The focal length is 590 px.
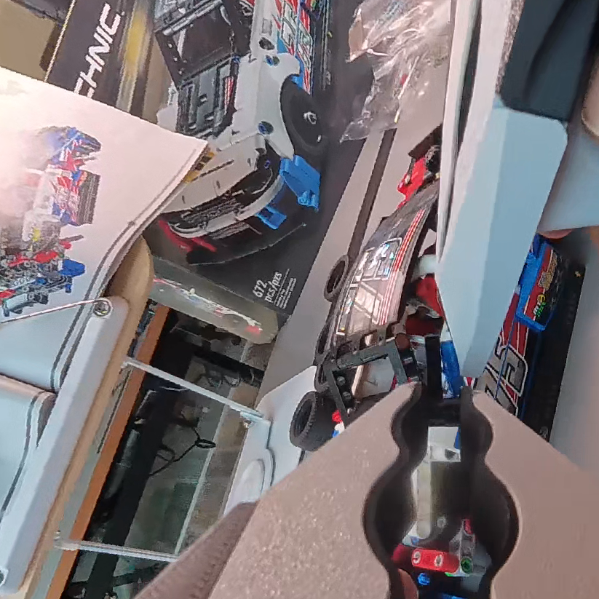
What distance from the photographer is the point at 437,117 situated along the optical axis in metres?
0.51

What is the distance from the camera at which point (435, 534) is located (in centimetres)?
21.8

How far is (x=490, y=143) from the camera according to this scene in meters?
0.12

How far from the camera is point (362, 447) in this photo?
106mm

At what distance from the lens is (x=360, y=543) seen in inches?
3.24

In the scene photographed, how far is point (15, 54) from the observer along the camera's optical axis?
2.97 m

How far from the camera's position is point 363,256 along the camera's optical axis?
313mm

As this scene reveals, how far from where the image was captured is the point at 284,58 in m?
0.66

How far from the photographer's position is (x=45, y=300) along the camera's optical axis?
45.9cm

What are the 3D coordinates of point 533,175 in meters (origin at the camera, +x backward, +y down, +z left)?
(-0.117, -0.024, -0.046)
